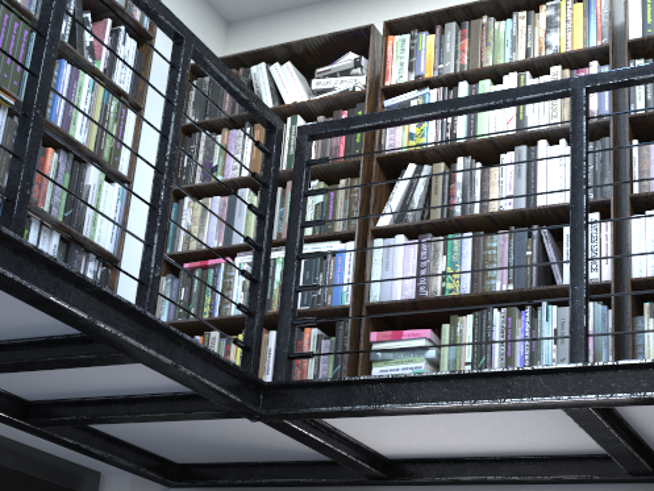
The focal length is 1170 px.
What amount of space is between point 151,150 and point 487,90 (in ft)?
4.38

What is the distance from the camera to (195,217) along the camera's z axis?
458 centimetres

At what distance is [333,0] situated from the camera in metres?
5.03

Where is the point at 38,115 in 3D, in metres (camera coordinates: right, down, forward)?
(-0.64, -0.29, 2.56)

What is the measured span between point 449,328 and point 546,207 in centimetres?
51

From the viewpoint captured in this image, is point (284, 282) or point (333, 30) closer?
point (284, 282)

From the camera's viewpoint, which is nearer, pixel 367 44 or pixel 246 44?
pixel 367 44

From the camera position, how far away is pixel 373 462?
12.9ft

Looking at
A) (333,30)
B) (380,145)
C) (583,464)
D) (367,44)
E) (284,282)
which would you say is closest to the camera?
(284,282)

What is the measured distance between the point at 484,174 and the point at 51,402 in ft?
5.41

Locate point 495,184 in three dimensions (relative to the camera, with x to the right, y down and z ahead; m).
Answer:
(0.57, -0.21, 4.02)

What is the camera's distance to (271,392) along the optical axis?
130 inches

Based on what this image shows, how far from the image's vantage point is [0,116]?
341cm

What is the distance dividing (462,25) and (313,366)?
1.37 meters

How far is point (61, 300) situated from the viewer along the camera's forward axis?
252cm

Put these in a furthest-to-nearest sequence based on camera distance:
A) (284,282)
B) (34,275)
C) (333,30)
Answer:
(333,30)
(284,282)
(34,275)

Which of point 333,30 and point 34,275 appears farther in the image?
point 333,30

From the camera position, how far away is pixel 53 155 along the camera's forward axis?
3.63 m

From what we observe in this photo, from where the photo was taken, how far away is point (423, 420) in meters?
3.48

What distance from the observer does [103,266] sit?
385 centimetres

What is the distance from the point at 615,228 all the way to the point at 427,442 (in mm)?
908

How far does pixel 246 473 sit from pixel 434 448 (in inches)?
32.1

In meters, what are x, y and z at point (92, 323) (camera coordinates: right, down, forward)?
(-0.53, 0.18, 2.63)
